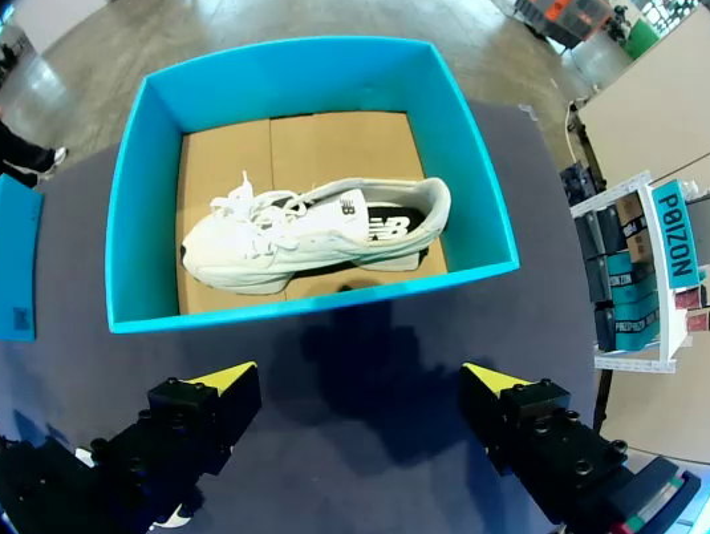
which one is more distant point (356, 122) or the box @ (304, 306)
point (356, 122)
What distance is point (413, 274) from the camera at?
35.3 cm
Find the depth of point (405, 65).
29.6 cm
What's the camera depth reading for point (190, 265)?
26.1 cm
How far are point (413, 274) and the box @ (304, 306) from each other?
19.5 cm
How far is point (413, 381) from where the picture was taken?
33.1 cm
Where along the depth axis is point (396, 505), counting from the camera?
29.4 cm
